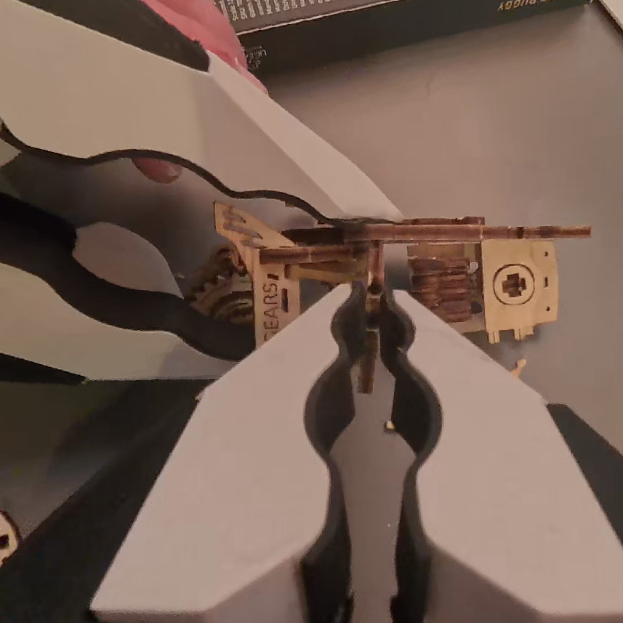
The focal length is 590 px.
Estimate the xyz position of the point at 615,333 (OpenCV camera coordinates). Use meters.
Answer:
(0.107, 0.008, 0.193)

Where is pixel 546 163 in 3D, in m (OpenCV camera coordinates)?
(0.090, -0.056, 0.215)

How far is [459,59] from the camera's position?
0.759 ft

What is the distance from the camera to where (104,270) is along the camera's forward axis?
16.8 centimetres

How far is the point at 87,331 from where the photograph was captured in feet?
0.48

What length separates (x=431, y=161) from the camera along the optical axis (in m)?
0.22

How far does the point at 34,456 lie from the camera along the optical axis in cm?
19.3

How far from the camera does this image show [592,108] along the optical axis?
0.725ft

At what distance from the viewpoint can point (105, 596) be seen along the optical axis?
0.218ft

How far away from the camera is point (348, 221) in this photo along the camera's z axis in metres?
0.15

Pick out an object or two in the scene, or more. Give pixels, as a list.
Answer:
- wooden model (403,269)
